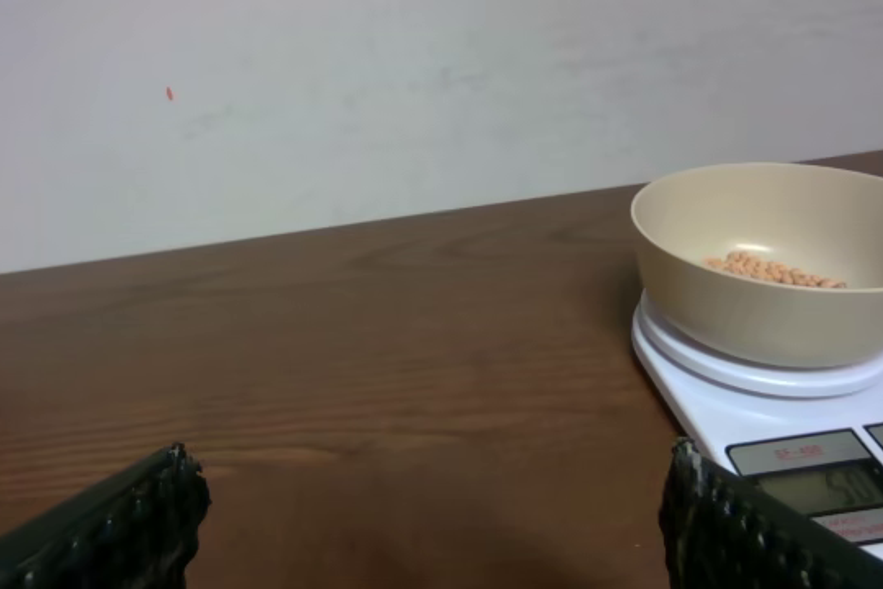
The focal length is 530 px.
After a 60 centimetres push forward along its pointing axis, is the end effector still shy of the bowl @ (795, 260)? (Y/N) N
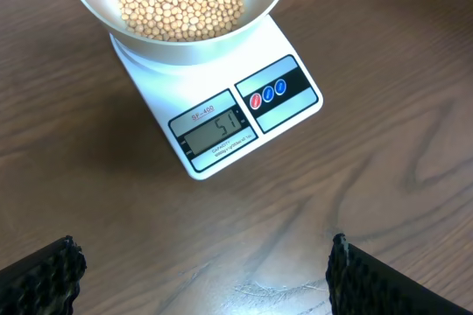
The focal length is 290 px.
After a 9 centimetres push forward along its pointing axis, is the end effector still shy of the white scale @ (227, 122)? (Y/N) Y
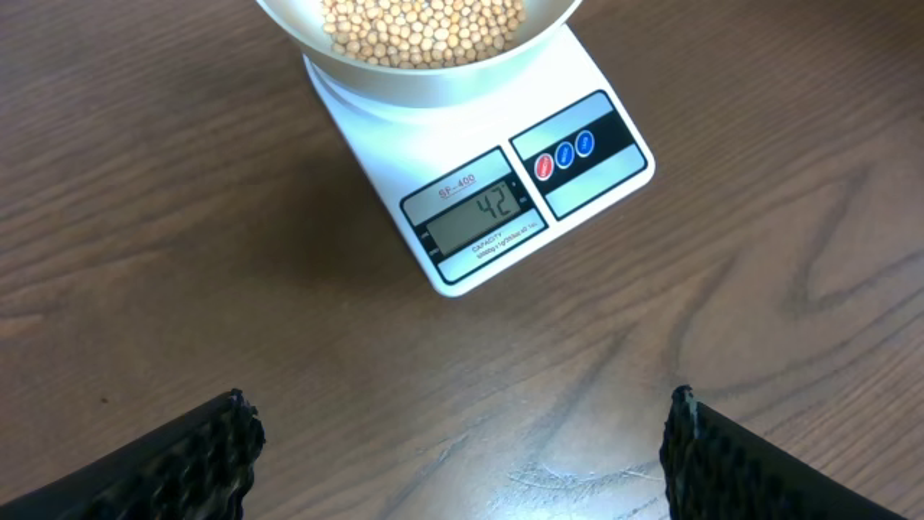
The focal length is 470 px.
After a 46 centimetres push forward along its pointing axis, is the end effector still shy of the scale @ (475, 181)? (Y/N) N
